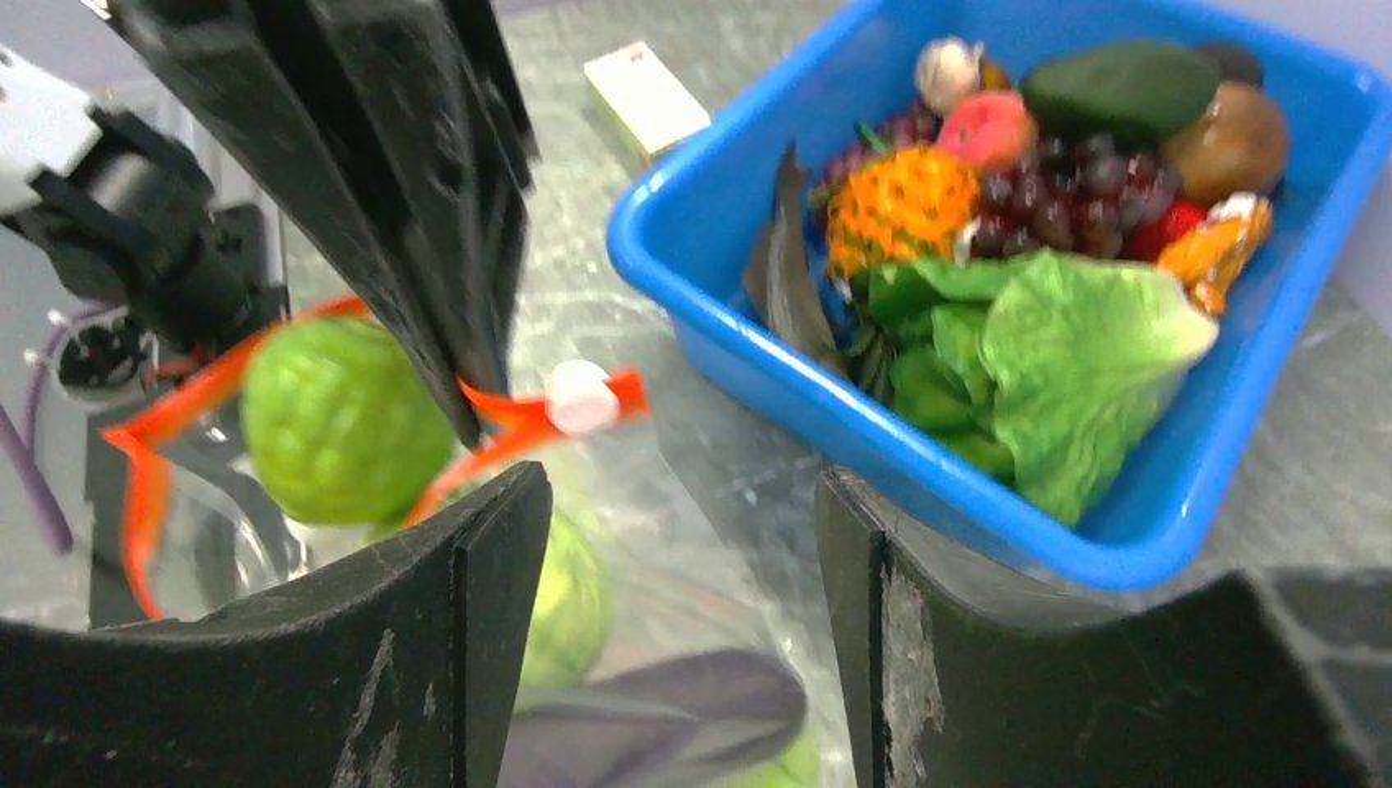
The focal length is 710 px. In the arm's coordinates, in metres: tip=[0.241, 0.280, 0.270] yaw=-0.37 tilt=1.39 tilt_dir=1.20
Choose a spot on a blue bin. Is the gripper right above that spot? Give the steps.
Blue bin: pixel (693, 212)
Spot straight below the gripper: (702, 671)
Offset right in the image ≈ -0.004 m
Offset up in the image ≈ 0.231 m
Image right, in the arm's axes = (cos(yaw), sin(yaw)) = (cos(-0.37), sin(-0.37)) = (0.932, -0.362)
Image up, in the arm's axes = (-sin(yaw), cos(yaw)) = (0.362, 0.932)
Move = offset right · image right + offset up · image up = -0.004 · (0.932, -0.362) + 0.231 · (0.362, 0.932) = (0.080, 0.217) m
Target = tip + move = (0.241, 0.280) + (0.080, 0.217) = (0.321, 0.497) m
Distance to move = √(0.080² + 0.217²) = 0.231 m
Lined up (within 0.02 m)? 0.231 ≥ 0.02, so no
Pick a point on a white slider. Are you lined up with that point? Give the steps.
White slider: pixel (581, 403)
Spot straight below the gripper: (702, 671)
Offset right in the image ≈ -0.025 m
Offset up in the image ≈ 0.025 m
Image right, in the arm's axes = (cos(yaw), sin(yaw)) = (cos(-0.37), sin(-0.37)) = (0.932, -0.362)
Image up, in the arm's axes = (-sin(yaw), cos(yaw)) = (0.362, 0.932)
Move = offset right · image right + offset up · image up = -0.025 · (0.932, -0.362) + 0.025 · (0.362, 0.932) = (-0.014, 0.032) m
Target = tip + move = (0.241, 0.280) + (-0.014, 0.032) = (0.227, 0.312) m
Distance to move = √((-0.014)² + 0.032²) = 0.035 m
Lined up (within 0.02 m)? 0.035 ≥ 0.02, so no
